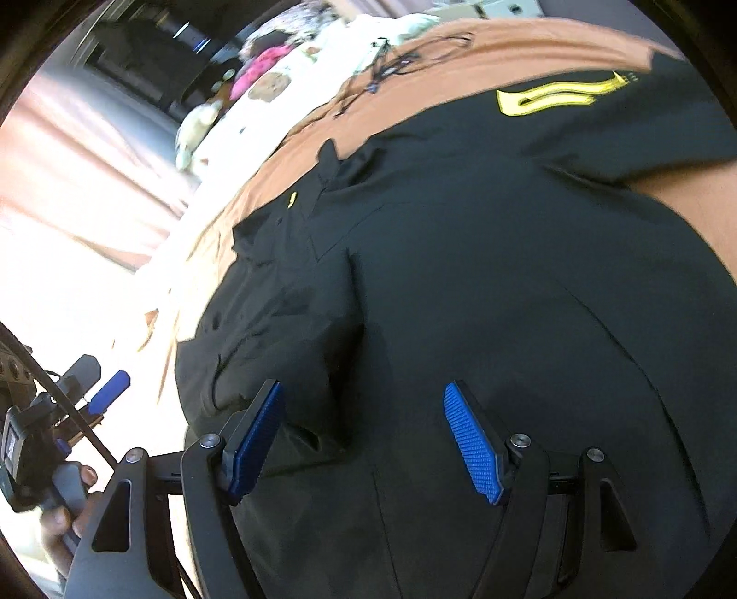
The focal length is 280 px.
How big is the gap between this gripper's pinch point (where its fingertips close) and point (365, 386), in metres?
0.060

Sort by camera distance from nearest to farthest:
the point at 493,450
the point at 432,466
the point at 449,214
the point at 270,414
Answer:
the point at 493,450, the point at 270,414, the point at 432,466, the point at 449,214

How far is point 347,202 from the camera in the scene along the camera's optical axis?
30.6 cm

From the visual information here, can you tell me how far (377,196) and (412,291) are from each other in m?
0.134

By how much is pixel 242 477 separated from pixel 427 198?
0.767ft

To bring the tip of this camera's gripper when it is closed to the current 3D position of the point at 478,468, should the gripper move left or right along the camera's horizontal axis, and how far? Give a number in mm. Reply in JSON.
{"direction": "right", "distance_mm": 34}

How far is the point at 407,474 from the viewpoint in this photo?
0.485 ft

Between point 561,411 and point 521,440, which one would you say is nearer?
point 521,440

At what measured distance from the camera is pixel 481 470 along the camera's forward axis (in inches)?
2.93

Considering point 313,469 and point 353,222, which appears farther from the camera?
point 353,222

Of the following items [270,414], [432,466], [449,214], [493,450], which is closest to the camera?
[493,450]

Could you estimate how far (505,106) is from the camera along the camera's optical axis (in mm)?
223

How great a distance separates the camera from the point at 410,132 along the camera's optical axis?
0.298 metres

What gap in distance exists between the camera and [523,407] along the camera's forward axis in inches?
4.76

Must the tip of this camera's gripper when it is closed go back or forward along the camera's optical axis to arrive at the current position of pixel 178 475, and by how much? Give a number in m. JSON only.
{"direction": "back", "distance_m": 0.068}

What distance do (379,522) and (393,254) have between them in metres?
0.191

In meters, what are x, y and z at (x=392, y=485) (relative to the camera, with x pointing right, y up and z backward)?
(0.015, -0.104, -0.150)

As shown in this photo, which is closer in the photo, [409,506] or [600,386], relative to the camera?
[600,386]

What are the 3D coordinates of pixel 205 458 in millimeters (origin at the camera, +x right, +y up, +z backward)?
(-46, -41, -65)

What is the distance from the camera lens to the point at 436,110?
29.4 cm

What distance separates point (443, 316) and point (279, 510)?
0.601 ft

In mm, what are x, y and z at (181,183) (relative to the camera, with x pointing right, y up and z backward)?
(-935, 645, -1131)

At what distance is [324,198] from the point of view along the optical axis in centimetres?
33.2

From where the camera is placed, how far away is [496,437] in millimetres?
78

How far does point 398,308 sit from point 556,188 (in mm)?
142

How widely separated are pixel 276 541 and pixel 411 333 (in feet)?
0.598

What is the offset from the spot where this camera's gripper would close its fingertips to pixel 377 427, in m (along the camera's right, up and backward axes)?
(0.005, -0.036, -0.042)
